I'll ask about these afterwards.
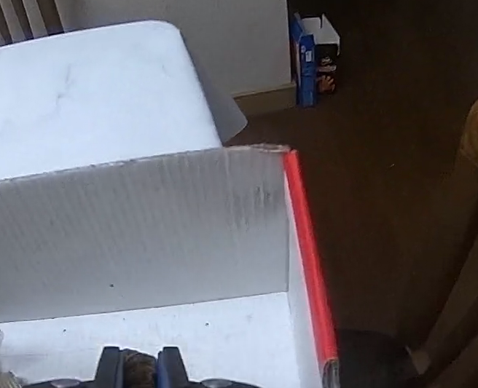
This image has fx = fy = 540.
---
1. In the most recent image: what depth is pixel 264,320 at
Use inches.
11.3 in
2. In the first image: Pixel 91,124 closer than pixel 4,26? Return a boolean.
true
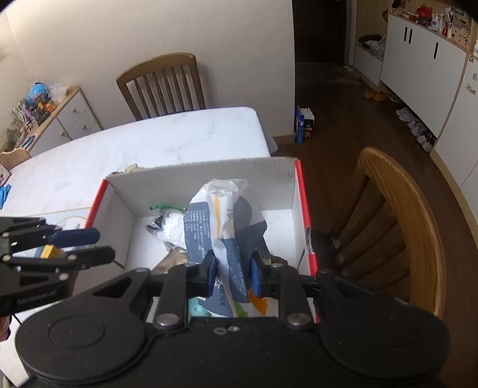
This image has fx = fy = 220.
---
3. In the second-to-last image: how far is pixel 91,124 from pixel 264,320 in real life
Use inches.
8.5 in
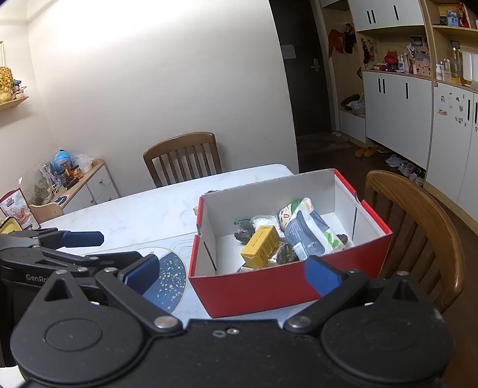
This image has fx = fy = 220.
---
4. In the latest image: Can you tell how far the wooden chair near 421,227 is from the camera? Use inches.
16.1 in
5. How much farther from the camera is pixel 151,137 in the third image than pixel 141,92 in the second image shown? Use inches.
10.4 in
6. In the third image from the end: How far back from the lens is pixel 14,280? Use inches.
10.5 in
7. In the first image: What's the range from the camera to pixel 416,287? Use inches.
21.7 in
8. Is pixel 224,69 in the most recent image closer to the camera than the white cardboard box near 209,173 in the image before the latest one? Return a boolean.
false
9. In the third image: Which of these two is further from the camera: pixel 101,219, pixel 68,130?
pixel 68,130
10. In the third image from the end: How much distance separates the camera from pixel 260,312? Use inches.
11.4 in
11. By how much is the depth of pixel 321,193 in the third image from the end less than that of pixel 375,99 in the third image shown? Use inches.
23.7 in
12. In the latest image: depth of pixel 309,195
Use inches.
18.0 in
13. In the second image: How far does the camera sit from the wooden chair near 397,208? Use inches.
13.1 in
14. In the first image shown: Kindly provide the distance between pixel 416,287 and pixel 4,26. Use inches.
39.7 in
